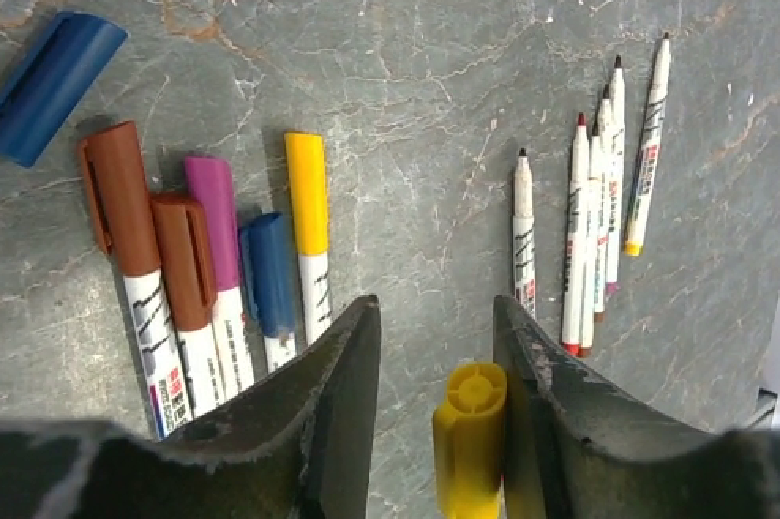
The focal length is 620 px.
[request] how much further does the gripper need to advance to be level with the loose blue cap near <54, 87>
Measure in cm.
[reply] 4.0
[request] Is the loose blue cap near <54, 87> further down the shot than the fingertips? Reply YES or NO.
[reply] NO
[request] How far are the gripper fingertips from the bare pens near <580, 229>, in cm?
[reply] 19.3
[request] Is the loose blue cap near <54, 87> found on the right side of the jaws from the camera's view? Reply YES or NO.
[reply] NO
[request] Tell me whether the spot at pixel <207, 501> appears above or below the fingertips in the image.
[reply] below
